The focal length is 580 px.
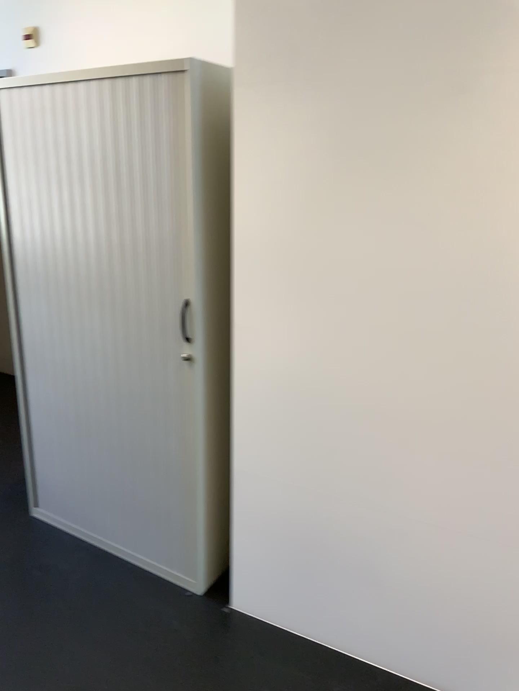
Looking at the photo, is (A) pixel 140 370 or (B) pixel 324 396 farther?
(A) pixel 140 370

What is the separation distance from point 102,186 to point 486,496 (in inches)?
62.5

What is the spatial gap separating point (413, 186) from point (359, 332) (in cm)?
43

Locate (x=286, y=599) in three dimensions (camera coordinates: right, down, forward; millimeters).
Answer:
(99, 925, 2039)

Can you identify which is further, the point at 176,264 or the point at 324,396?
the point at 176,264

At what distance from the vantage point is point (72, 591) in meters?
2.21

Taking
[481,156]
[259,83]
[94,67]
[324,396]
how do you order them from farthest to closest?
[94,67] → [324,396] → [259,83] → [481,156]

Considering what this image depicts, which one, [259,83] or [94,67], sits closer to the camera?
[259,83]

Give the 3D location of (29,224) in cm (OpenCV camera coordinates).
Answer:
(-91, -45, 229)

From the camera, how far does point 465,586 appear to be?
5.58ft

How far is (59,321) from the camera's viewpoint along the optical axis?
2.32m

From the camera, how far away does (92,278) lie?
2160 mm

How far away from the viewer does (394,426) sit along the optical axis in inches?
66.7

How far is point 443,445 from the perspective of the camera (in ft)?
5.36

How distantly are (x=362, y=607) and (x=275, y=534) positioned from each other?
1.19 feet

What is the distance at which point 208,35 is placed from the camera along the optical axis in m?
2.24

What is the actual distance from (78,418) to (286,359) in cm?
106

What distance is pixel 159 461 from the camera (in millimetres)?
2193

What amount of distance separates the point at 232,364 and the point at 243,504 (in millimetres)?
507

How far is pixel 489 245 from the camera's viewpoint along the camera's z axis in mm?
1446

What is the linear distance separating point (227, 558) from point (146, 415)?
0.68 meters

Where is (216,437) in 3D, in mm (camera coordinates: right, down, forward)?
(-160, 376, 2182)

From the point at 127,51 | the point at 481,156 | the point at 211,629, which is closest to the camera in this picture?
the point at 481,156
